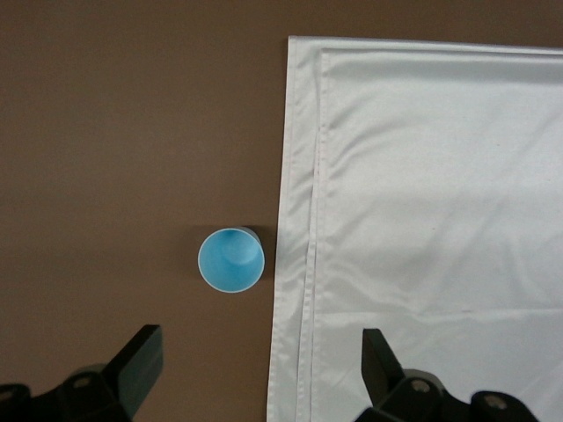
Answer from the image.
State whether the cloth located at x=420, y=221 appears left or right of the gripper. Right
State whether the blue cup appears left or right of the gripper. Left
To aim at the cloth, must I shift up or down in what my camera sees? Up
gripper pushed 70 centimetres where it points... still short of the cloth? No
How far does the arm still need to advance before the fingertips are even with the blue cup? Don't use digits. Thirty-one centimetres
